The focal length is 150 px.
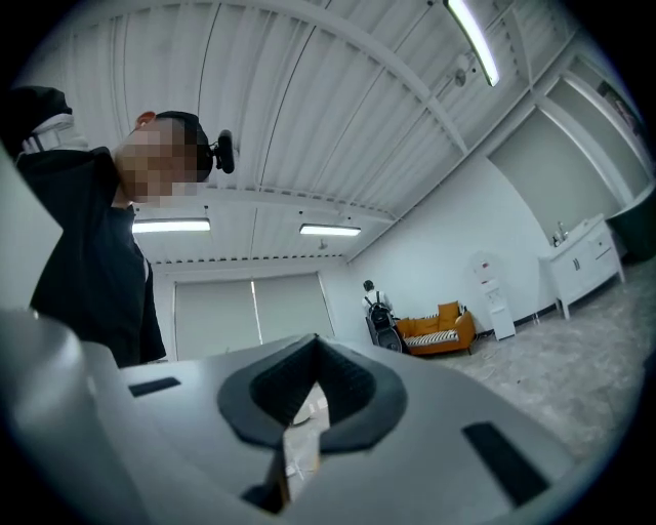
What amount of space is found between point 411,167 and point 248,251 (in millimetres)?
3360

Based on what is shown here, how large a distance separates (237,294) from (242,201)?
2.252 metres

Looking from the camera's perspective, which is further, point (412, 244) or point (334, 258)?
point (334, 258)

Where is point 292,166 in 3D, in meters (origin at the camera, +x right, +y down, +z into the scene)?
(-0.318, -1.123, 1.645)

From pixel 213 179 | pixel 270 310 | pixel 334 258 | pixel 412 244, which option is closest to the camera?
pixel 213 179

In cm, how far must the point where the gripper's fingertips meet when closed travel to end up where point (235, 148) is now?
185.9

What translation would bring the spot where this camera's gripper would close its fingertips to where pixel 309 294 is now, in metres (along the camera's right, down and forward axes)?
(-0.261, 0.789, 3.738)

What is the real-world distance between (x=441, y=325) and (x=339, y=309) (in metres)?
2.307

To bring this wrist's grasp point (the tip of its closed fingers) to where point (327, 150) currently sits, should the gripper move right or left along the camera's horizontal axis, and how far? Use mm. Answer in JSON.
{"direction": "right", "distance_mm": 99}

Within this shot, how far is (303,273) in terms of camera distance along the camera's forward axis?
157.09 inches

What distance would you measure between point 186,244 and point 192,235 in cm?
33.0

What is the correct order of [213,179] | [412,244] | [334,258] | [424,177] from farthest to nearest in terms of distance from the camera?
[334,258] → [412,244] → [424,177] → [213,179]

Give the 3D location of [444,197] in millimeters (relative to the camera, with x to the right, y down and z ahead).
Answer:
(2238, -1152, 2211)

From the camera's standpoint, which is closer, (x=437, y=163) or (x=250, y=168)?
(x=250, y=168)

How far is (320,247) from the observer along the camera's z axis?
2.918 m

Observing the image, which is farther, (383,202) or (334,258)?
(334,258)

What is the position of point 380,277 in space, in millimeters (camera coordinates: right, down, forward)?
(1495, 388, 3615)

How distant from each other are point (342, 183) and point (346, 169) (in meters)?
0.225

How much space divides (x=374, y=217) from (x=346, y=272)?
2.062 m

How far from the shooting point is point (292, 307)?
352.2 cm

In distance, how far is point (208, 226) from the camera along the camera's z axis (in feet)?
5.354

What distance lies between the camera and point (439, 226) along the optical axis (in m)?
2.358

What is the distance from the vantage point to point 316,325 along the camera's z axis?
3.535 meters

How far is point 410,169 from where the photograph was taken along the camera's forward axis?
205.5 cm

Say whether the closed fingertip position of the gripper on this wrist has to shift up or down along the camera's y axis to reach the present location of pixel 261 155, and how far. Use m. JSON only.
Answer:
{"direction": "up", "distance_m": 1.190}

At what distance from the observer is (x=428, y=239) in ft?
8.382

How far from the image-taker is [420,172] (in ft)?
7.039
